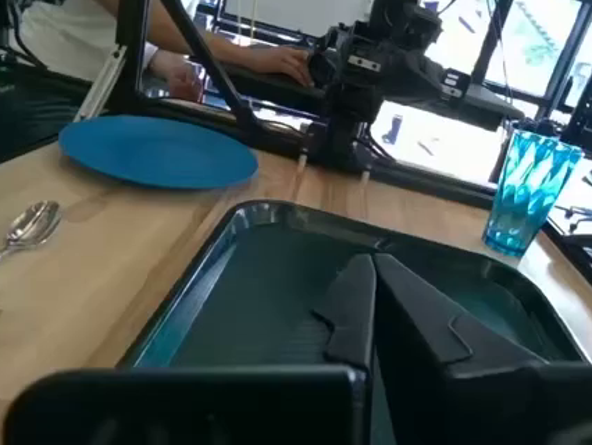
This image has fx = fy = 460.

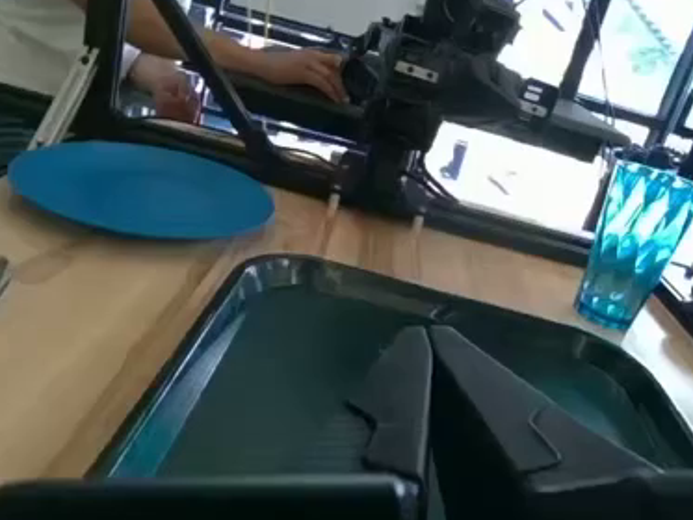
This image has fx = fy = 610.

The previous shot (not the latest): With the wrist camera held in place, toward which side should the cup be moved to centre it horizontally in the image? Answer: left
